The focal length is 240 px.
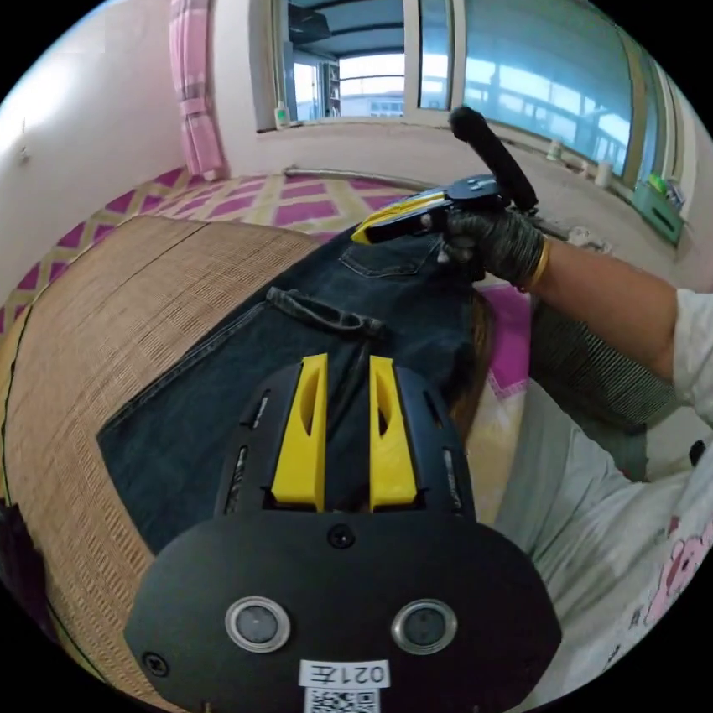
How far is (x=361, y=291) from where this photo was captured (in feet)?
1.051

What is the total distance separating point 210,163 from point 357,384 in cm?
191.0

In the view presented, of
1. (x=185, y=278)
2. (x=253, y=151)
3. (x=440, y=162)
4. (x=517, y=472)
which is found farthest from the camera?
(x=253, y=151)

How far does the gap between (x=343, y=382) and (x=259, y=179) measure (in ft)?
4.580

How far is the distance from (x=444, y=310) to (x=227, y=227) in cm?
56.8

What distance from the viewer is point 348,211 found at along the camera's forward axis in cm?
57.1

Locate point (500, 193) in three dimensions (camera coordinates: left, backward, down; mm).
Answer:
(-151, -184, -168)

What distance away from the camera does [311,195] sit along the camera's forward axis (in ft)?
2.301

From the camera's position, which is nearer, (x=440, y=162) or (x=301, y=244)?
(x=301, y=244)

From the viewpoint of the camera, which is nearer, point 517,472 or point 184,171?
point 517,472

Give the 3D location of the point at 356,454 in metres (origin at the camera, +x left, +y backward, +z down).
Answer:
(0.000, -0.192, 0.083)

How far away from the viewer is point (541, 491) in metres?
0.268

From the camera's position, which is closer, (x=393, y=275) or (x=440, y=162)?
(x=393, y=275)

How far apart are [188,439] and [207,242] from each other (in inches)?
19.06

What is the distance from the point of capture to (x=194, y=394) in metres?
0.223

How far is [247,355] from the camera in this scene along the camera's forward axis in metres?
0.258

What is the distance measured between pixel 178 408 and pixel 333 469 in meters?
0.181

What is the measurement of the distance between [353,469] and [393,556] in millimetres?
151

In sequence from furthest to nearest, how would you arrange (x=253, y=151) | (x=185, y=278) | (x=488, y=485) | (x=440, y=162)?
(x=253, y=151)
(x=440, y=162)
(x=185, y=278)
(x=488, y=485)

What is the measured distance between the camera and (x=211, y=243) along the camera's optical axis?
455mm

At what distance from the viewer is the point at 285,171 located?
987 millimetres

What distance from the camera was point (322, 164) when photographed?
0.934 metres

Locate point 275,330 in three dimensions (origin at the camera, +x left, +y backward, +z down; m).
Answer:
(0.100, -0.282, -0.033)
